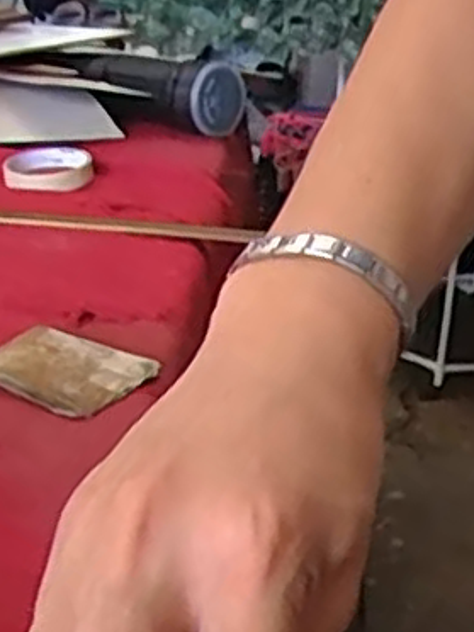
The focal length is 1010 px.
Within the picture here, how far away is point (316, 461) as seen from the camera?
0.239 m

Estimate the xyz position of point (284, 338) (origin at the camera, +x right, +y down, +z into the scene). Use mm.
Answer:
(13, 6, 276)

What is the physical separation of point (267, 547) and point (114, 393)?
1.133ft

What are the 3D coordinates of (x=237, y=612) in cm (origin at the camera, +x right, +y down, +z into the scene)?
(0.0, 6.2, 21.2)

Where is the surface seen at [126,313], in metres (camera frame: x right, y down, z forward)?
(-0.071, -0.002, 0.662)

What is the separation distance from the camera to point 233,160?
121.8 centimetres

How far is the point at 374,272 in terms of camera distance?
0.977 ft

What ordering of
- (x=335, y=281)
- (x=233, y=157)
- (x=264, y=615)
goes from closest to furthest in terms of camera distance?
(x=264, y=615) → (x=335, y=281) → (x=233, y=157)

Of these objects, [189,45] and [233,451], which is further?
[189,45]

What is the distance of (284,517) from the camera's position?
0.713 feet

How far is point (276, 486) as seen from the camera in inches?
8.79

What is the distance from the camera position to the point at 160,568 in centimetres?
21.7

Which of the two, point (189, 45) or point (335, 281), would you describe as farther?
point (189, 45)

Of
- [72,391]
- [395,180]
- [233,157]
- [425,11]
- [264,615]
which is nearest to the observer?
[264,615]

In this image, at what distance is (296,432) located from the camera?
24.5cm

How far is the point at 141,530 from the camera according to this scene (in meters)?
0.220

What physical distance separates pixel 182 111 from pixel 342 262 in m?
0.956

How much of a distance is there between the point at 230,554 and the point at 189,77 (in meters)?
1.054

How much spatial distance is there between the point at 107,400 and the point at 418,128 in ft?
0.863

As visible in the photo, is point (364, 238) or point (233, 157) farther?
point (233, 157)

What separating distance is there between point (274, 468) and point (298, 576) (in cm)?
2.5

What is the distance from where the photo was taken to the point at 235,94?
1269 millimetres

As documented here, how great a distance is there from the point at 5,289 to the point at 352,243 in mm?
427
